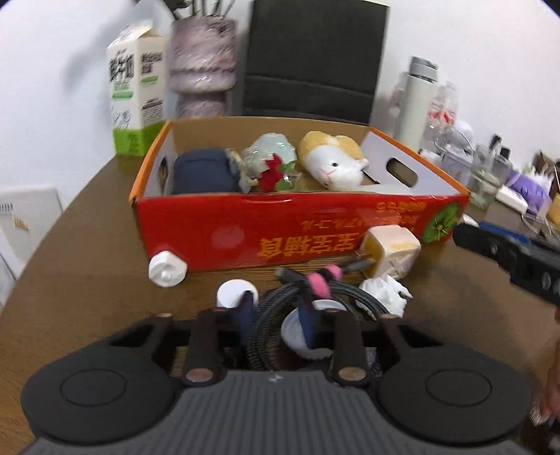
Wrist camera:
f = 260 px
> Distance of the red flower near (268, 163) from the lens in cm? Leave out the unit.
25.7
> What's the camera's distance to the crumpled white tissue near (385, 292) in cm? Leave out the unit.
17.3
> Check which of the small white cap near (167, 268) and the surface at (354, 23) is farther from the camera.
surface at (354, 23)
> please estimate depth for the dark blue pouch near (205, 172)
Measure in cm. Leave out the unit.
26.4
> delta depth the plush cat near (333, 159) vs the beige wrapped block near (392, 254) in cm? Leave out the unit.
11.5
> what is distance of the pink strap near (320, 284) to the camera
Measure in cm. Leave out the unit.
15.4
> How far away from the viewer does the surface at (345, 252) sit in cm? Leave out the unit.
22.8
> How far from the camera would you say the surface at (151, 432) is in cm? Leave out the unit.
3.6
